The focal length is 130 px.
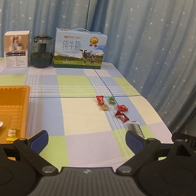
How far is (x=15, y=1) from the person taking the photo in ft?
2.033

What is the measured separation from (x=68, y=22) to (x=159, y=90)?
985 mm

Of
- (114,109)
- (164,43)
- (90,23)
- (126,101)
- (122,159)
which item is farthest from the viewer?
(164,43)

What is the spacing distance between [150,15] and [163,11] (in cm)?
11.0

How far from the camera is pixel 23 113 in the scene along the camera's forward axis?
11.19 inches

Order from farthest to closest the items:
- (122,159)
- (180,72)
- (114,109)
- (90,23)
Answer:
(180,72) → (90,23) → (114,109) → (122,159)

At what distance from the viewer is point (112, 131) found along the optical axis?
0.399 meters

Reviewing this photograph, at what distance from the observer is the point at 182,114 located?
47.71 inches

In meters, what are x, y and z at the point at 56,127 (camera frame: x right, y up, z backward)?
(-0.118, -0.086, -0.358)

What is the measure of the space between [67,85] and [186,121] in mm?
1331

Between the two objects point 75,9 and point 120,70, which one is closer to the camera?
point 75,9

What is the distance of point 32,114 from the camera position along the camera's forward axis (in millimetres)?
370

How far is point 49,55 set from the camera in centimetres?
61.7

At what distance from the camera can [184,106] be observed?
1.140 metres

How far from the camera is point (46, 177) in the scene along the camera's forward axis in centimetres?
5.0

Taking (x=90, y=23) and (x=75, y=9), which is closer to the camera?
(x=75, y=9)

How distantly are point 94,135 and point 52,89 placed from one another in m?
0.265

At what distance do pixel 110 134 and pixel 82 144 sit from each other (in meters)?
0.096

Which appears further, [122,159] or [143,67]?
[143,67]

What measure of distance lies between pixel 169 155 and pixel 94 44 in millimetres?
679

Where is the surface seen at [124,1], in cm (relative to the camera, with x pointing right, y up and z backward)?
(19.5, 64.8, -68.9)

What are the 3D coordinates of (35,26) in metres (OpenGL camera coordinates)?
(-0.444, 0.528, -0.771)

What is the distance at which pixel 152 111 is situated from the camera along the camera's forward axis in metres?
0.537
